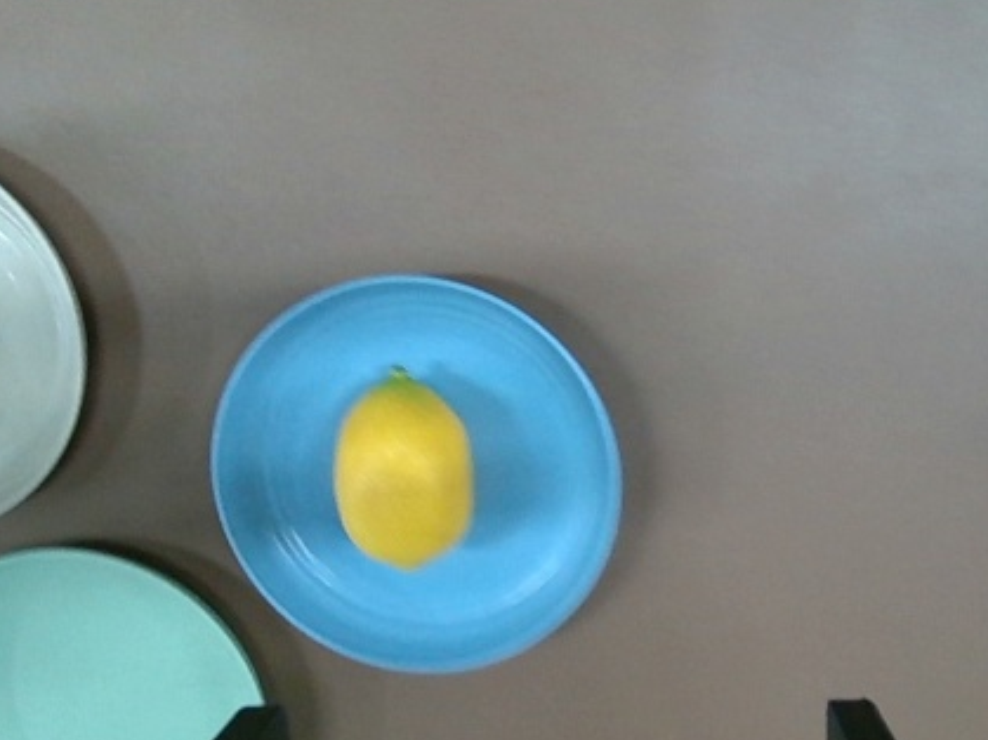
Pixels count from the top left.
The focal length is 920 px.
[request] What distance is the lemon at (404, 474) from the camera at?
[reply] About 39.3 centimeters
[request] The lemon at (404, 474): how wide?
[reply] About 7.5 centimeters
